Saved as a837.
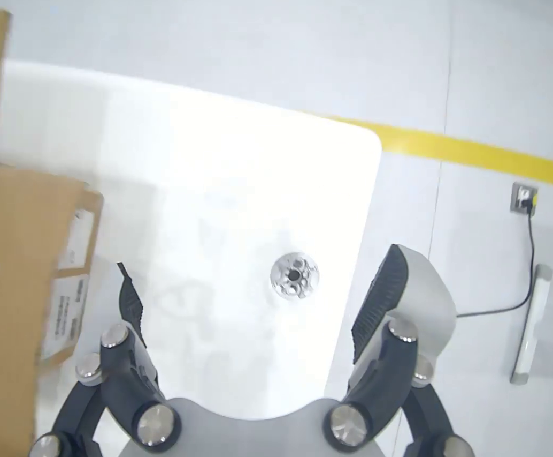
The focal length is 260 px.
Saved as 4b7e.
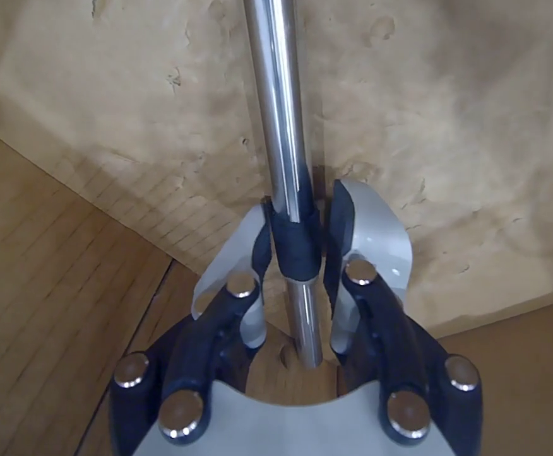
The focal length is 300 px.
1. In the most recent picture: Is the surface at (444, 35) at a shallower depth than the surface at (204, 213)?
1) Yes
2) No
1)
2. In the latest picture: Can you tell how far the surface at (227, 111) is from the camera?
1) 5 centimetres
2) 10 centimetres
2)
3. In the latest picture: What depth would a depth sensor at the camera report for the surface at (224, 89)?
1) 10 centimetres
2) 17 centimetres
1)
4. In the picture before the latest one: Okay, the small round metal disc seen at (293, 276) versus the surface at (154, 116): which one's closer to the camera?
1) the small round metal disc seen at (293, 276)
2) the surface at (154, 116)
1)
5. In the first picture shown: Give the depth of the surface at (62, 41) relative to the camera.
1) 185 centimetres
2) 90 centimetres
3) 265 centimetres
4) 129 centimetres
2)
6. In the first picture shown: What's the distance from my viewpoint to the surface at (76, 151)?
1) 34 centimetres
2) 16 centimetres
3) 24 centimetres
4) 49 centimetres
1)
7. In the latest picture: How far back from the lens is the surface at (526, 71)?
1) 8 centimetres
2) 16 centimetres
1)
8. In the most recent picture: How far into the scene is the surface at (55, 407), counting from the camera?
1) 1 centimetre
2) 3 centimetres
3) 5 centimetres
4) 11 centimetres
4)
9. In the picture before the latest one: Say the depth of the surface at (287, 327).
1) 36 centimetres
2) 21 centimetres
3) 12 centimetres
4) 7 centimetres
1)
